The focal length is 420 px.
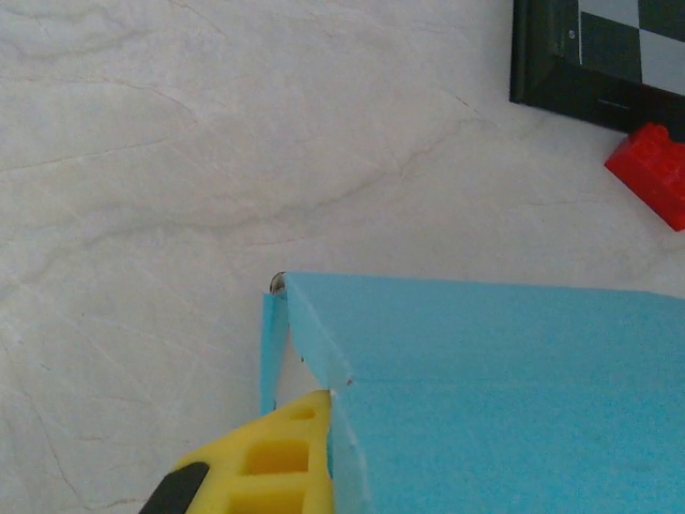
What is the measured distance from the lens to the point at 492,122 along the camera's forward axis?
26.2cm

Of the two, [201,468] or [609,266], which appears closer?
[201,468]

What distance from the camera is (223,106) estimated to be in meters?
0.230

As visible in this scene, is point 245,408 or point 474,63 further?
point 474,63

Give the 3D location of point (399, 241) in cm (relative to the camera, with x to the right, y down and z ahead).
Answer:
(3.4, -0.9, 22.8)

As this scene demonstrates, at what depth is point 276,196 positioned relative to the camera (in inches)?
8.73

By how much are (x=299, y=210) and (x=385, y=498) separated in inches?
7.03

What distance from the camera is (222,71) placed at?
235mm

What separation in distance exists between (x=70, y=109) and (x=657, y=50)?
13.13 inches

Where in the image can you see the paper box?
(492, 396)

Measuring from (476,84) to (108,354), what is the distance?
0.259m

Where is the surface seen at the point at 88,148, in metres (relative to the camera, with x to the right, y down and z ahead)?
(-0.125, -0.055, 0.210)

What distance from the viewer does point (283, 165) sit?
227mm

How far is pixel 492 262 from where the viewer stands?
23.6 centimetres

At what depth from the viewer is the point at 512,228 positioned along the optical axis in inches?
9.61

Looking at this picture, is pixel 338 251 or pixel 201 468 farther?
pixel 338 251

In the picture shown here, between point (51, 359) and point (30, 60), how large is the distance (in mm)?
154

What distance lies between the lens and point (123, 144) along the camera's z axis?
0.214 metres
